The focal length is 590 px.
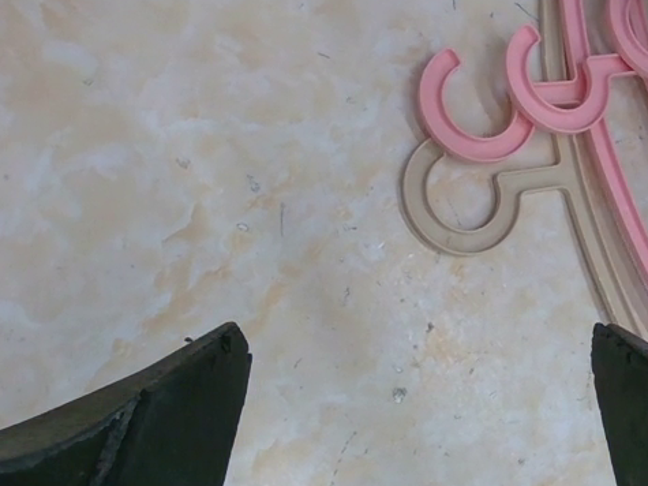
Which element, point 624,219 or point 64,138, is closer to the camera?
point 64,138

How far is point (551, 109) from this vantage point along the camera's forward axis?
365mm

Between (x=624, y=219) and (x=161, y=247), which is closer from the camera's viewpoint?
(x=161, y=247)

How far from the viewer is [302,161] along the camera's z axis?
0.35 m

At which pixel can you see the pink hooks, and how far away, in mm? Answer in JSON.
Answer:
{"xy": [540, 86], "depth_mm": 372}

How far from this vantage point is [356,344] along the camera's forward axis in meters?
0.34

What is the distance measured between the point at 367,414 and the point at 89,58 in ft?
0.80

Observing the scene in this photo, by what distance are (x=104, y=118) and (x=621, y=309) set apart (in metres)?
0.33

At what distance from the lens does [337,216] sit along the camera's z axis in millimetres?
348

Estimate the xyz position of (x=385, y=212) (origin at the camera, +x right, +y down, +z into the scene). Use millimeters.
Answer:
(38, -18, 354)

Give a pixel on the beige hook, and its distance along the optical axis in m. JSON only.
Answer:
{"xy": [418, 195], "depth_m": 0.358}

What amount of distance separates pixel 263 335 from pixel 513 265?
0.527 ft

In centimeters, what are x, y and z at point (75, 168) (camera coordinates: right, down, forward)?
(-12.5, -3.8, 32.7)

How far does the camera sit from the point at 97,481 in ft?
0.28

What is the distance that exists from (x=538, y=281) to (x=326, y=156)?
6.13 inches

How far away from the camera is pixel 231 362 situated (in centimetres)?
14.1

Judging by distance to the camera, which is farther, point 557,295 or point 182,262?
point 557,295

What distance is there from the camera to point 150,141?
0.34 meters

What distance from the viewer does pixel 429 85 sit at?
1.185 ft
